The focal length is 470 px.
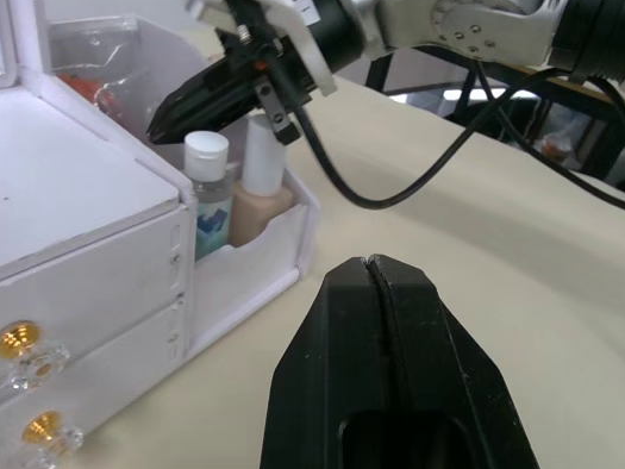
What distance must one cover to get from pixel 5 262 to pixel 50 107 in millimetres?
124

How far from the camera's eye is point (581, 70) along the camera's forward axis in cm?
23.7

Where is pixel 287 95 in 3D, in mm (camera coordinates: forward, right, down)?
(235, -13, -70)

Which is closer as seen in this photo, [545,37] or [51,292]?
[51,292]

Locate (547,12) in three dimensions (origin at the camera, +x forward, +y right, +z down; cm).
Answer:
(22.0, 11.3, -10.7)

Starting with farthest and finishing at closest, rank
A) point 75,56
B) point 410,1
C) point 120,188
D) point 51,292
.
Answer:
point 75,56
point 410,1
point 120,188
point 51,292

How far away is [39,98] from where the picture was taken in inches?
9.45

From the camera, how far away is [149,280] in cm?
19.7

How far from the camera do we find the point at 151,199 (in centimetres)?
19.1

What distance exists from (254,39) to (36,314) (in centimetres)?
14.8

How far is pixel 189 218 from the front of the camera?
20.2 centimetres

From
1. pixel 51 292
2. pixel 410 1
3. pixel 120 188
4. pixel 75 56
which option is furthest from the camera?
pixel 75 56

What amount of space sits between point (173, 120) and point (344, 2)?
0.120m

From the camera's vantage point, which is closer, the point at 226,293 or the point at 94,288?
the point at 94,288

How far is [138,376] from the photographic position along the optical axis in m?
0.225

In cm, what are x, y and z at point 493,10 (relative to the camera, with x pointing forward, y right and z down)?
(22.9, 9.0, -11.2)

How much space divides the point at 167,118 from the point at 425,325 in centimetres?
25.2

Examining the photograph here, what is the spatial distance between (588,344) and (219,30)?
1.129 feet

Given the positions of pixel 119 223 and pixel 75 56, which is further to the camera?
pixel 75 56

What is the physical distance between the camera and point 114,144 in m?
0.221

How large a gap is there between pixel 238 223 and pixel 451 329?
22.8 cm

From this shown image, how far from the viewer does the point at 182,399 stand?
256mm

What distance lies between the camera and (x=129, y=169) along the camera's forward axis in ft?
0.679
